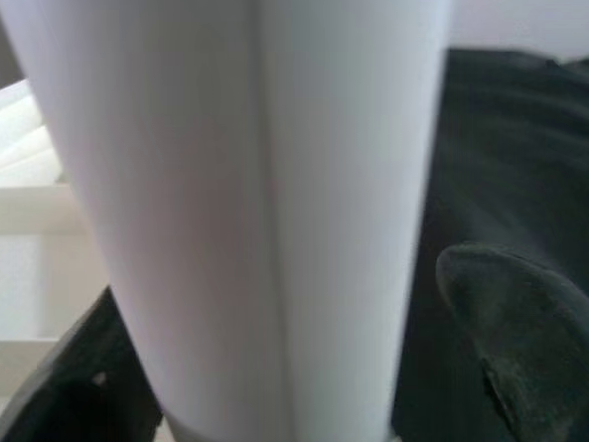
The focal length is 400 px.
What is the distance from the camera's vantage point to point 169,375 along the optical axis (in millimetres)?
62

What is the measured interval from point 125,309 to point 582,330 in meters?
0.069

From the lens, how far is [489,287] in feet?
0.261

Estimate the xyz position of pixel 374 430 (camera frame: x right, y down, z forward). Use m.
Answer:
(0.015, 0.038, 0.073)

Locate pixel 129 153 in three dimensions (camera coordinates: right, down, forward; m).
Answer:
(-0.019, -0.008, 0.047)

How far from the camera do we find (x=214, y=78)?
4.2 centimetres

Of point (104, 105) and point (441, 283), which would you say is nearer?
point (104, 105)

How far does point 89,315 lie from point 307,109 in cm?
5.0

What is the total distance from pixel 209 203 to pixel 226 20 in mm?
20

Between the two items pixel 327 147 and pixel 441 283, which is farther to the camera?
pixel 441 283

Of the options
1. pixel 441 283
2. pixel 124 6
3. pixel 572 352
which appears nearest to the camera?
pixel 124 6

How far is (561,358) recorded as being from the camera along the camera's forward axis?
63 millimetres

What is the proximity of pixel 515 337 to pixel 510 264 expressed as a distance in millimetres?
13

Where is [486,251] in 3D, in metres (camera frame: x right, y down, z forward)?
(0.040, 0.006, 0.084)

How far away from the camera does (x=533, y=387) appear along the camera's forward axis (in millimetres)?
67

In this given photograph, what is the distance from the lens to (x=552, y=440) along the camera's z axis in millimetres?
63

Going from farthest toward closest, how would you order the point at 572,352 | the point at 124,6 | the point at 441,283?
the point at 441,283 → the point at 572,352 → the point at 124,6

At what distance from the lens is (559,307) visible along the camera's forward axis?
6.5 cm

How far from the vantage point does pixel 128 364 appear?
0.202 ft

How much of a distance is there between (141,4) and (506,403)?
82 millimetres

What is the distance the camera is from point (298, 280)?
5.3 cm

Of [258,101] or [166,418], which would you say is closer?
[258,101]
